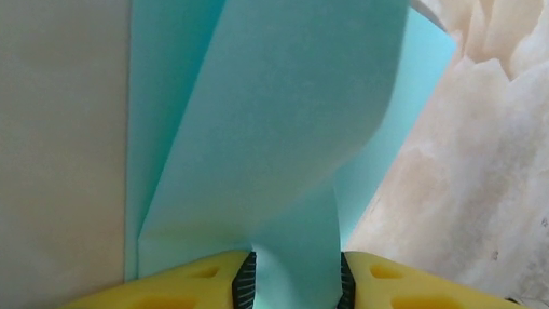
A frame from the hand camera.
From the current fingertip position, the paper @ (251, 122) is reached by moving 0.7 cm to the left, 4.1 cm up and 0.8 cm back.
